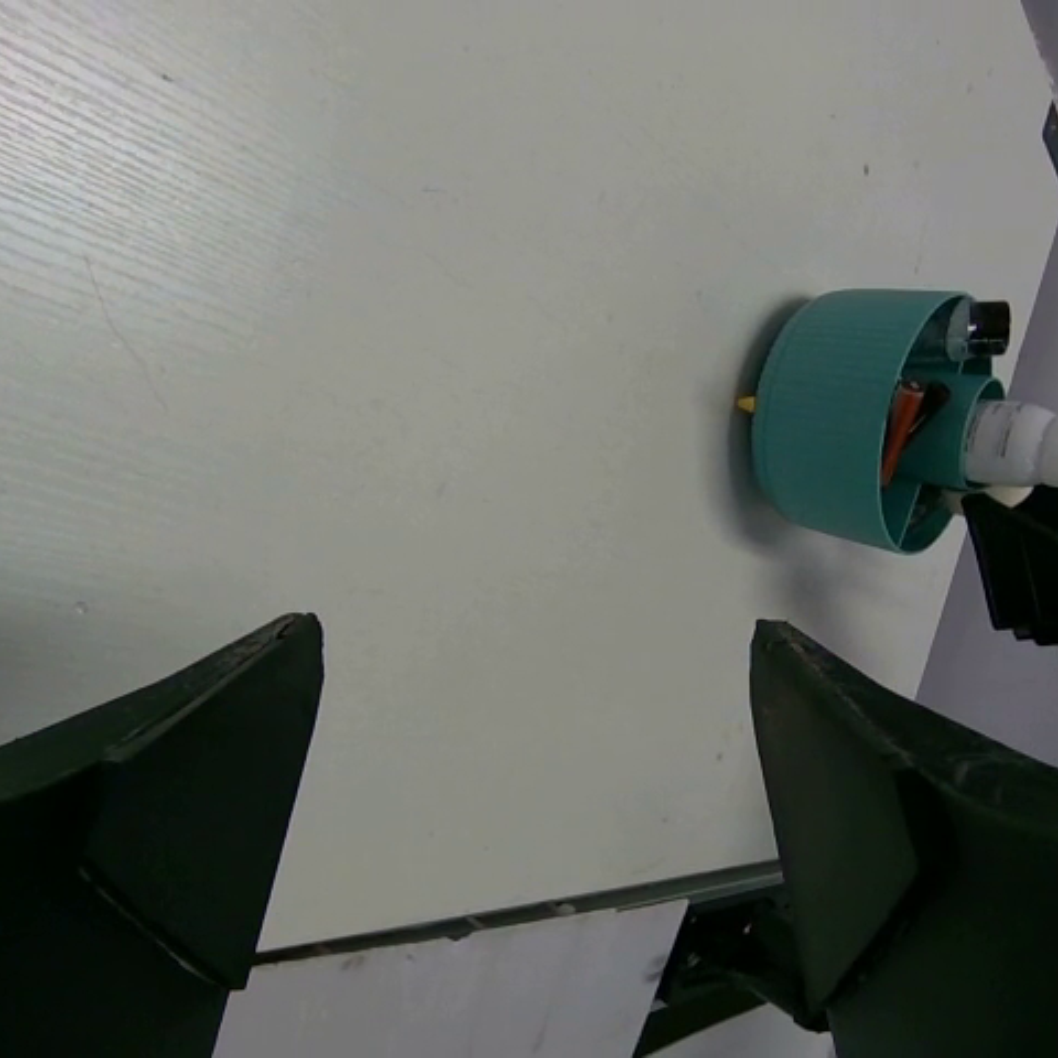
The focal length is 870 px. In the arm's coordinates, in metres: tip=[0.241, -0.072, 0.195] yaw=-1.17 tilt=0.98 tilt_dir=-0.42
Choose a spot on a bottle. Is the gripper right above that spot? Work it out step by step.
Bottle: at (1017, 441)
Where the gripper would land: (117, 481)
Gap right in the image ≈ 0.378 m
Gap up in the image ≈ -0.016 m (measured in the arm's xy plane; from this camera angle, the point appears above the landing spot)
Image right, in the arm's axes = (cos(yaw), sin(yaw)) = (cos(-1.17), sin(-1.17)) = (0.390, -0.921)
Image up, in the arm's axes = (-sin(yaw), cos(yaw)) = (0.921, 0.390)
Move = gap right × image right + gap up × image up = 0.378 × (0.390, -0.921) + (-0.016) × (0.921, 0.390) = (0.133, -0.354) m
Goal = tip + move = (0.241, -0.072) + (0.133, -0.354) = (0.374, -0.426) m
Length of the move = √(0.133² + (-0.354)²) = 0.378 m
Lined up (within 0.02 m)? 0.378 ≥ 0.02, so no
